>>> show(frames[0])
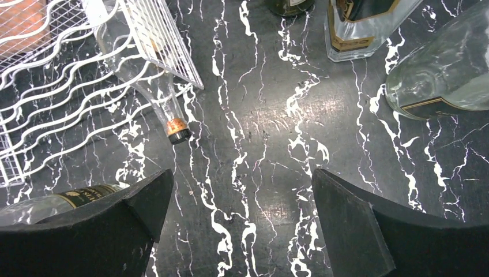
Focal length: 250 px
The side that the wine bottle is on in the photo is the left.
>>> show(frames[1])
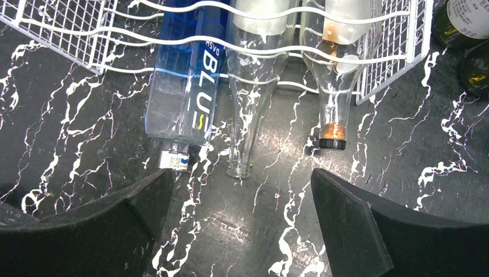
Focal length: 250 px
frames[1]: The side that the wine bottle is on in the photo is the right.
